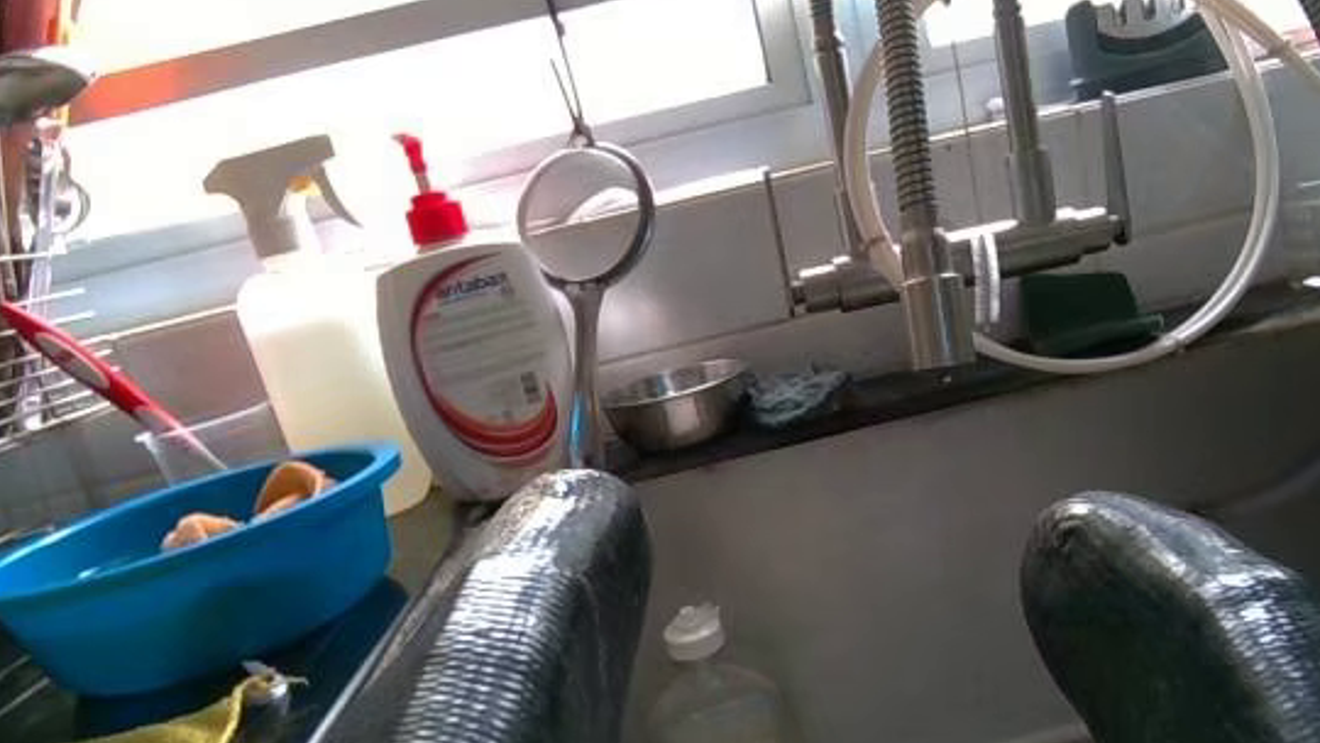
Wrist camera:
The longest side of the utensil @ (685, 406) is approximately 3.0 inches.
The camera is separated from the utensil @ (685, 406) by 20.5 inches.
